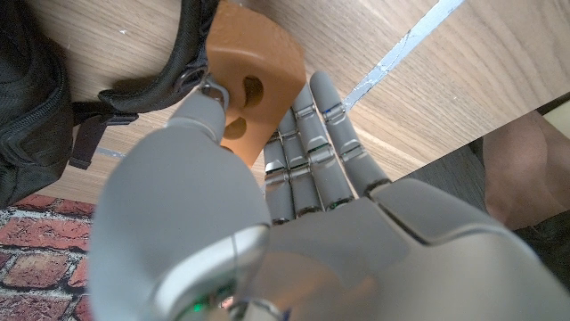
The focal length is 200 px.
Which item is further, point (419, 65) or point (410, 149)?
point (410, 149)

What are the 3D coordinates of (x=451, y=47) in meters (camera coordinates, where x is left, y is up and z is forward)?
(-0.173, 0.110, 0.200)

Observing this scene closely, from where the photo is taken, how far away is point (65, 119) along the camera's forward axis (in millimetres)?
203

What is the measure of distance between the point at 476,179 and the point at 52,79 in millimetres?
1824

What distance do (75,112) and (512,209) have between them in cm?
97.0

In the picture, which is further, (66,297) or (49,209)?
(49,209)

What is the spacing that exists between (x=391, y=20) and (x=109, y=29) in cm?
26.5

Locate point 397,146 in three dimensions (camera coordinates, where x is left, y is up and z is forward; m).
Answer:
(-0.190, 0.028, 0.321)

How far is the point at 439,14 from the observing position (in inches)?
7.01

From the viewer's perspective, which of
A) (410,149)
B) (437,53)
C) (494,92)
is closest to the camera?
(437,53)

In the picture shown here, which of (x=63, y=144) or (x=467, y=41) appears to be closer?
(x=467, y=41)

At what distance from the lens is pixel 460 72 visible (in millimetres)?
221

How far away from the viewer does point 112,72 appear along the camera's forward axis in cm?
22.3

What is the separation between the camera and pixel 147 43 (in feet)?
0.649

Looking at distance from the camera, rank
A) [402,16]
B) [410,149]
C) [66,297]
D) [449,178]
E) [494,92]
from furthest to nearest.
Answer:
[449,178] → [66,297] → [410,149] → [494,92] → [402,16]

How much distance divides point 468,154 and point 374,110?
5.144 feet

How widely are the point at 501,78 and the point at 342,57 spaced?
0.189 meters

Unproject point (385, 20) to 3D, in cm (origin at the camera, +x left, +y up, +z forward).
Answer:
(-9.6, 12.3, 18.2)

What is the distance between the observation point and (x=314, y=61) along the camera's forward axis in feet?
0.692

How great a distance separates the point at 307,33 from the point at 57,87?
23.8 centimetres

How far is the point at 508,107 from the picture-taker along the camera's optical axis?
25.7 cm

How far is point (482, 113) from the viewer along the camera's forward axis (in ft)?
0.871

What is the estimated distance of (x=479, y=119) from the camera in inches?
10.80
